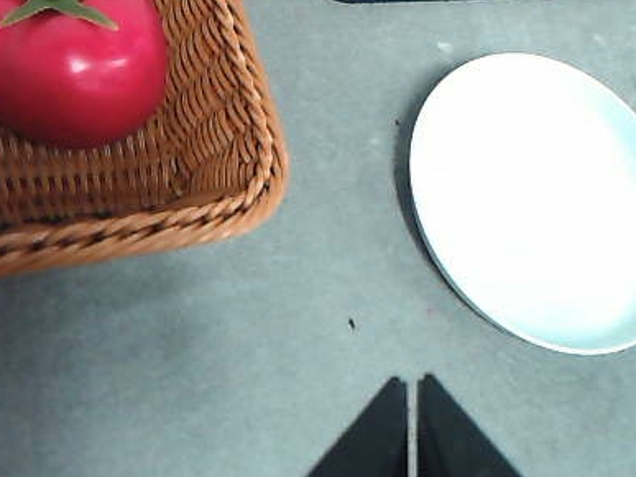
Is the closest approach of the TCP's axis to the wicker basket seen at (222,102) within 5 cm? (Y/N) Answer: N.
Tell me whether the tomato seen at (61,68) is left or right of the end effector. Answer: left
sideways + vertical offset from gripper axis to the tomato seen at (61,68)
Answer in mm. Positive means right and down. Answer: [-132, -25]
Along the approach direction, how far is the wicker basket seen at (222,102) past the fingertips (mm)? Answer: 224
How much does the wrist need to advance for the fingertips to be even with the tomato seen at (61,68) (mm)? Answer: 176
